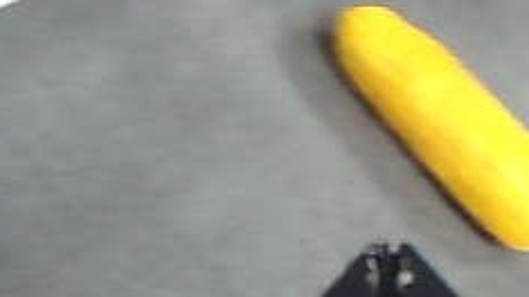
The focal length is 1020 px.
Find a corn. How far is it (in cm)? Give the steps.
Position in the image: (460, 122)
Opposite edges: (416, 163), (490, 90)
Apparent size = sqrt((490 - 416)^2 + (163 - 90)^2) = 104 px
Actual size: about 4.5 cm
Distance from the camera = focal length * actual size / apparent size = 1020 * 4.5 / 104 = 44.1 cm
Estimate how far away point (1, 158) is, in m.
0.368
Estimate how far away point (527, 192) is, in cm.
42.2
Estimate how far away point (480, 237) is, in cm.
44.8
